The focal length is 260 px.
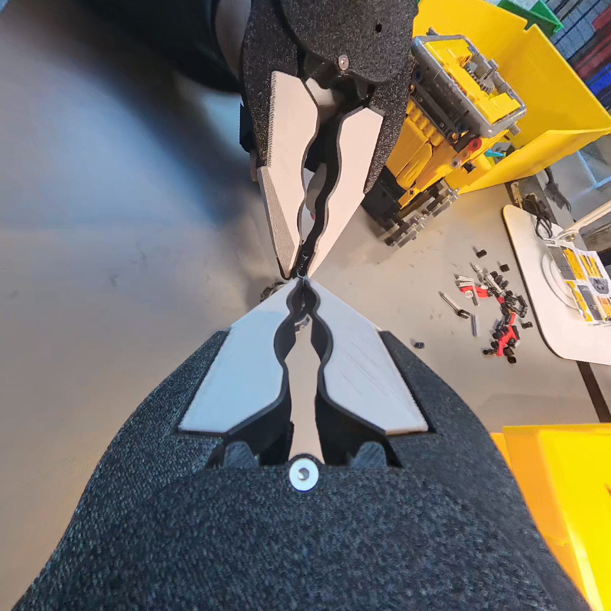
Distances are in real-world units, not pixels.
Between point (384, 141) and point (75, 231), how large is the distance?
0.193m

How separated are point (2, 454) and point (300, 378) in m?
0.148

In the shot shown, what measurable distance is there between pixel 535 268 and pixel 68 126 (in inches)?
19.92

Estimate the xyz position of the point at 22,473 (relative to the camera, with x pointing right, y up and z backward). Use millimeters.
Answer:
(-127, -76, -116)

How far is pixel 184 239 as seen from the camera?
0.184 meters

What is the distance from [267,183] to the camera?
5.41 inches

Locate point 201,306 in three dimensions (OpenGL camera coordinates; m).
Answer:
(-0.069, -0.001, -0.172)

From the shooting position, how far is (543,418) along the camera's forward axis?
0.844 feet

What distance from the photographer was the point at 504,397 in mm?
247

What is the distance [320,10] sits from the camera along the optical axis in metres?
0.116

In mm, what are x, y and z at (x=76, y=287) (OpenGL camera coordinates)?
(-131, 10, -149)

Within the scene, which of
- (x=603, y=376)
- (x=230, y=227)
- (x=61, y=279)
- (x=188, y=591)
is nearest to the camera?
(x=188, y=591)

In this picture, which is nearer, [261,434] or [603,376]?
[261,434]

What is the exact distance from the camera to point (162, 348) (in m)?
0.155

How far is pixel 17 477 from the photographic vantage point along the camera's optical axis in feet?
0.378

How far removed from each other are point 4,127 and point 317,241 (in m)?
0.209

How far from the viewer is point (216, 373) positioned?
0.078m

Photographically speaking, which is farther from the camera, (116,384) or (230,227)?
(230,227)

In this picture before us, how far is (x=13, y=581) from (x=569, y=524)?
11.21 inches

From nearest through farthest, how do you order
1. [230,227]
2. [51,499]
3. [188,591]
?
[188,591], [51,499], [230,227]

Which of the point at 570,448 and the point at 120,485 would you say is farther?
the point at 570,448

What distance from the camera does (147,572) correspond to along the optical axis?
0.130 feet

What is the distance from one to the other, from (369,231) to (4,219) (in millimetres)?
260
